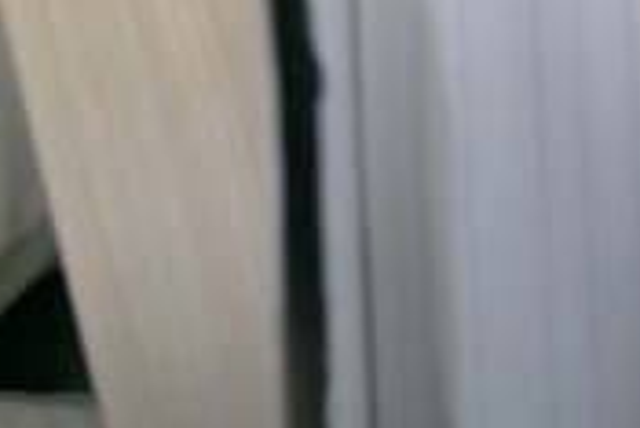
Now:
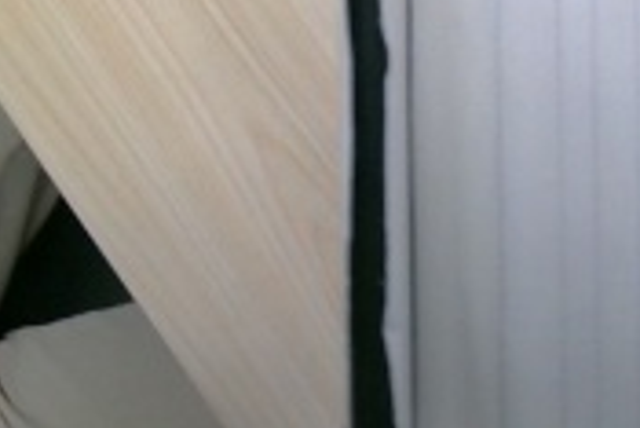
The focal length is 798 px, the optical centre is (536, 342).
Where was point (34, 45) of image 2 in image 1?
[130, 219]
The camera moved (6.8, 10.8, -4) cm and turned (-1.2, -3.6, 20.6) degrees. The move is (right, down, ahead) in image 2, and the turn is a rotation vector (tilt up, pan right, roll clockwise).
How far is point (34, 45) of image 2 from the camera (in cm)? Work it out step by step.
Match in image 1: (130, 219)
Lens distortion: small
With the camera's turn undone = (130, 219) rotated by (1.2, 3.6, -20.6) degrees = (170, 344)
Parallax in y = 344 − 45 = 299 px
Pixels from centre = 344 − 342 = 2 px
Depth = (focal length × move down − pixels from centre × move ahead) ÷ parallax = (798 × 10.8 − 2 × (-4)) ÷ 299 = (8618.4 − (-8)) ÷ 299 = 8626.4 ÷ 299 = 28.9 cm
